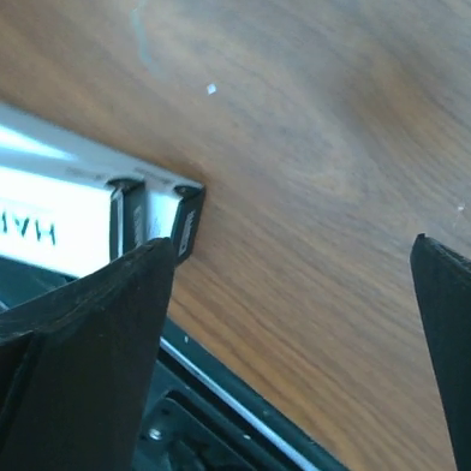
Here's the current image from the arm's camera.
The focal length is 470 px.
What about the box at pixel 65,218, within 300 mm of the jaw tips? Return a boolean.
True

